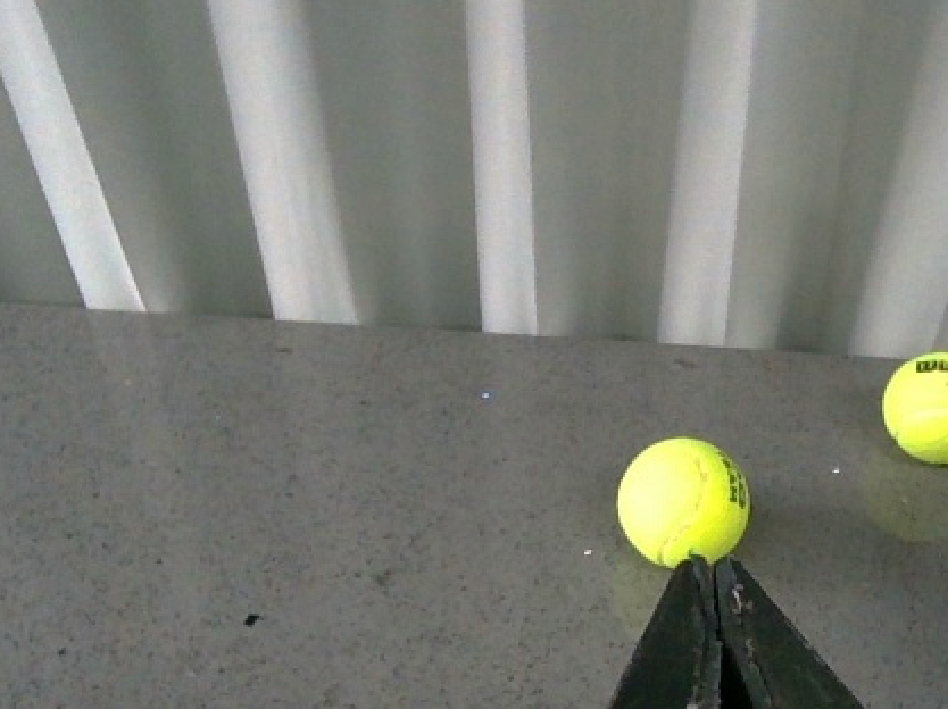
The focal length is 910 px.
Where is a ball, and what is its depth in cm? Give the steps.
Location: (685, 503)
Opposite edges: (620, 511), (746, 491)
Apparent size = √((746 − 620)² + (511 − 491)²) = 128 px
Actual size ≈ 6.4 cm
Depth = focal length × actual size / apparent size = 910 × 6.4 / 128 = 45.5 cm
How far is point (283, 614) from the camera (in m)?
0.435
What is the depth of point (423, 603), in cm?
44.6
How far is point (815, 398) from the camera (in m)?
0.623
